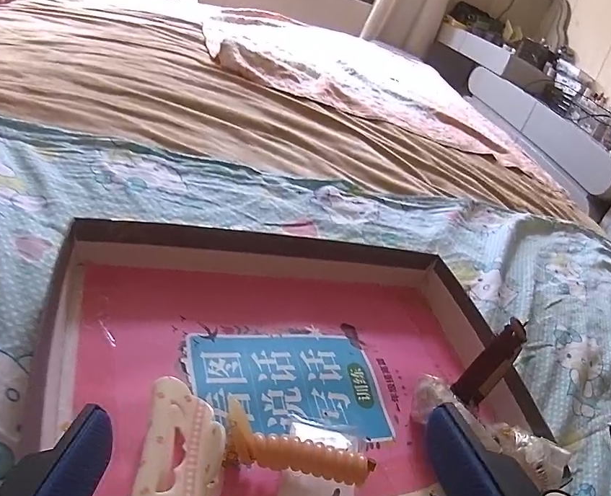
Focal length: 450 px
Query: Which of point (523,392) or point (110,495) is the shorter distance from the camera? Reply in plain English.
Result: Out of point (523,392) and point (110,495), closest to the camera is point (110,495).
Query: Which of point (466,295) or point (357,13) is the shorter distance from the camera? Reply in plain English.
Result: Out of point (466,295) and point (357,13), closest to the camera is point (466,295).
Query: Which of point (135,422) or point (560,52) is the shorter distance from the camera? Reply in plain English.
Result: Out of point (135,422) and point (560,52), closest to the camera is point (135,422).
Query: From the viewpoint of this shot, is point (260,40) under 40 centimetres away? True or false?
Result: false
